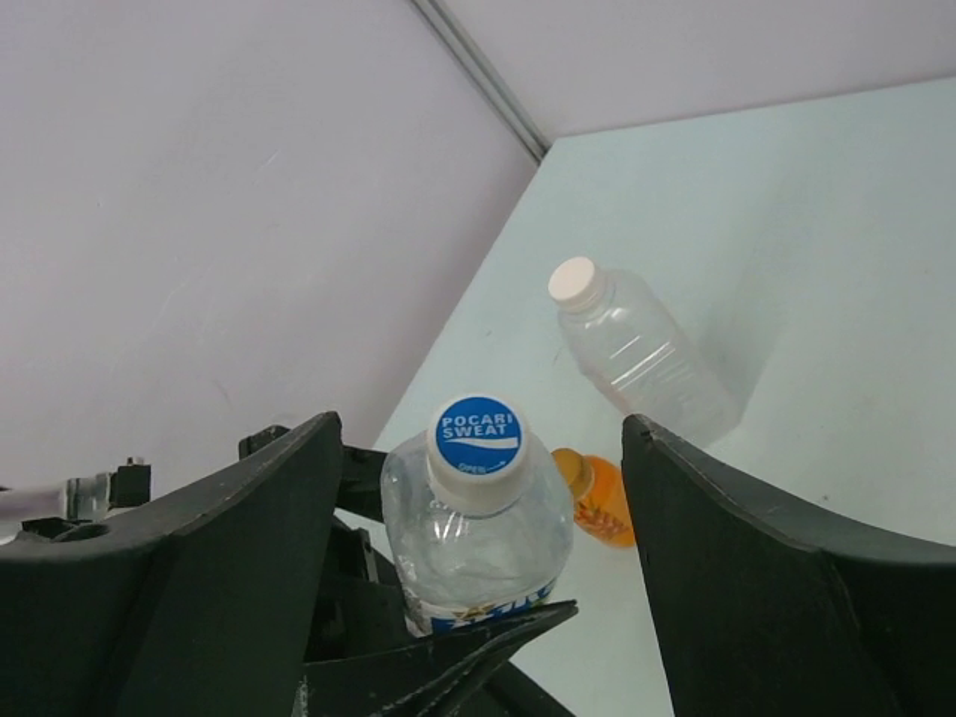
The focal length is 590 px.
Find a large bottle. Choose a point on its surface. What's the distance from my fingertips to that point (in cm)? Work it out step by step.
Where the fingertips would meet: pixel (479, 428), depth ~ 14.9 cm
Large bottle: pixel (475, 499), depth ~ 18.1 cm
Ahead = object depth - fingertip depth = 18.1 - 14.9 = 3.2 cm
Right of the fingertips ~ -0.2 cm
Down from the fingertips ~ 2.6 cm
Straight-line distance = sqrt(ahead**2 + right**2 + down**2) = sqrt(3.2**2 + (-0.2)**2 + 2.6**2) = 4.1 cm
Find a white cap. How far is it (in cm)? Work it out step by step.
Position in the image: (475, 439)
Edge pixels: (478, 395), (478, 514)
Span in the image = 514 - 395 = 119 px
Real span ~ 3.8 cm
Depth = focal length * real span / span in the image = 590 * 3.8 / 119 = 18.8 cm
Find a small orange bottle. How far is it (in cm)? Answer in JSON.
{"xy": [595, 481], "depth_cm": 48.0}
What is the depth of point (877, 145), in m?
0.581
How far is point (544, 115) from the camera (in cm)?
94.5
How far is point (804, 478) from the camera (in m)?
0.469
